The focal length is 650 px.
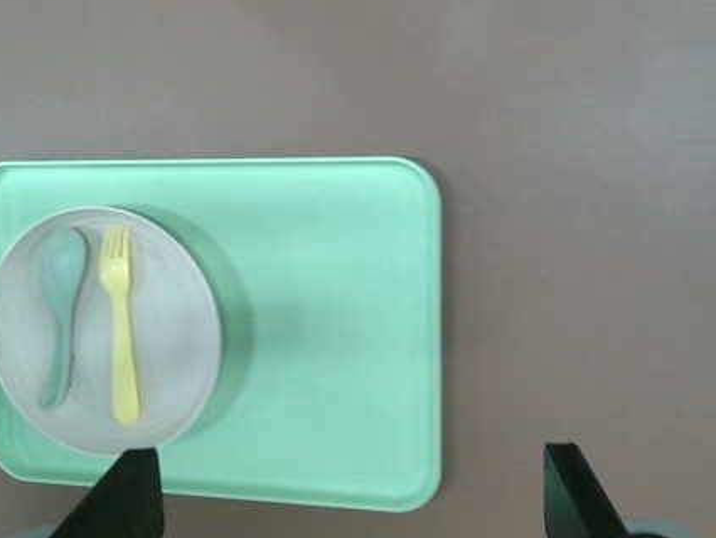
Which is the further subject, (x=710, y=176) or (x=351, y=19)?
(x=351, y=19)

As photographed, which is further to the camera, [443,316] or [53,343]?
[53,343]

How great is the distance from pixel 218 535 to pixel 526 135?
405 millimetres

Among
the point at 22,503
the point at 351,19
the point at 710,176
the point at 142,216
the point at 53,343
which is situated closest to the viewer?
the point at 710,176

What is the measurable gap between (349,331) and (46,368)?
25.2 centimetres

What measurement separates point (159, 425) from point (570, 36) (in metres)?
0.430

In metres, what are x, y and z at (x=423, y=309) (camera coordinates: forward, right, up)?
(0.483, 0.049, -0.029)

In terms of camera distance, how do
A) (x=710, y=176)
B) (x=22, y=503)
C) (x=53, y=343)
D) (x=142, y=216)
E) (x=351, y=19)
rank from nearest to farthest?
(x=710, y=176)
(x=351, y=19)
(x=142, y=216)
(x=53, y=343)
(x=22, y=503)

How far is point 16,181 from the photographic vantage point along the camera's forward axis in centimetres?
53.9

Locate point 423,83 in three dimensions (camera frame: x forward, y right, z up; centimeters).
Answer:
(45.8, 4.8, 13.3)

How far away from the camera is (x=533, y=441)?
0.487m

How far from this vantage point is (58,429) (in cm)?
55.2

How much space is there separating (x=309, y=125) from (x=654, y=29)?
0.824ft

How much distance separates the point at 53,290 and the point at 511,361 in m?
0.355

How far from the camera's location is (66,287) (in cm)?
51.7

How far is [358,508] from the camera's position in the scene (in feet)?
1.710

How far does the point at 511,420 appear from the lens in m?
0.488

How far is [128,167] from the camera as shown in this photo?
0.516 metres

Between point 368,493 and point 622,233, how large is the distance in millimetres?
274

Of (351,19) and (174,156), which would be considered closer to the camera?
(351,19)

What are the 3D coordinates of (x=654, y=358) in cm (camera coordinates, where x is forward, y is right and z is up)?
(45.7, 21.1, -6.3)

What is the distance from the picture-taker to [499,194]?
460mm

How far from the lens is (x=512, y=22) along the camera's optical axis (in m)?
0.437
